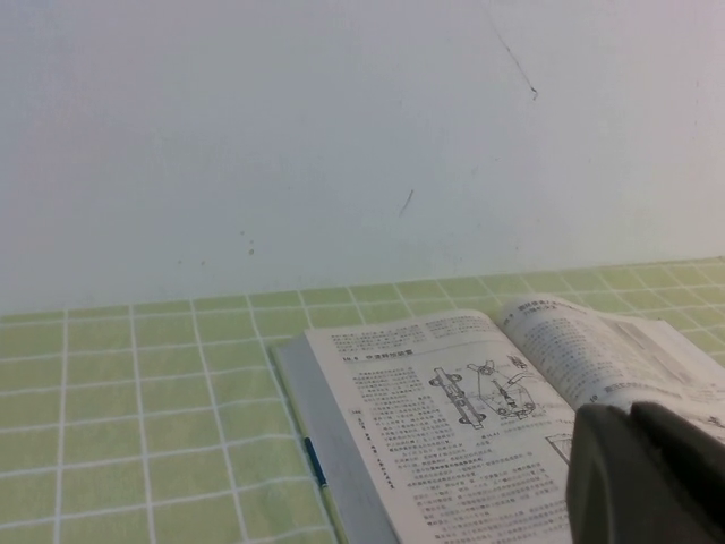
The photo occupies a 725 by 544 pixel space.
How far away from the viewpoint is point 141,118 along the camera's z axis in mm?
511

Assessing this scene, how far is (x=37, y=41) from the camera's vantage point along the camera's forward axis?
45.7 centimetres

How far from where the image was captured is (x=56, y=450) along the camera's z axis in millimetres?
426

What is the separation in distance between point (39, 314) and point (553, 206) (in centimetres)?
50.2

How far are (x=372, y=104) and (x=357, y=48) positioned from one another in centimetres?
5.0

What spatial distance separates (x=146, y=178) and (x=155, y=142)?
0.031 metres

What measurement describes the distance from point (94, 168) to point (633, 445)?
50.3cm

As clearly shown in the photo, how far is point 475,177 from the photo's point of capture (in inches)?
26.05

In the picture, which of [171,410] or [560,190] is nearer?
[171,410]

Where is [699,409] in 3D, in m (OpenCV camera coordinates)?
(0.261, 0.099, 0.530)

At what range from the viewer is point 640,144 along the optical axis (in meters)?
0.720

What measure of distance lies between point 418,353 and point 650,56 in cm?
37.6

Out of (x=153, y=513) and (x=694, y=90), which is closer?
(x=153, y=513)

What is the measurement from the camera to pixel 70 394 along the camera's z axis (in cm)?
47.4

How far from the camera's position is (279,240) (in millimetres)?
615

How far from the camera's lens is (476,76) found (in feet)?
1.971

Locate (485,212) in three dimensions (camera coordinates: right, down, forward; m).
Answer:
(0.127, -0.069, 0.690)

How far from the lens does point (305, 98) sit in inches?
21.71

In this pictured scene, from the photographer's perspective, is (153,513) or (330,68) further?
(330,68)

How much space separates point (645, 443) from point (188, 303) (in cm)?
54.6

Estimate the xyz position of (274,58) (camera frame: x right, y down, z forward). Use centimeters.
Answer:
(-6.4, -17.0, 52.4)
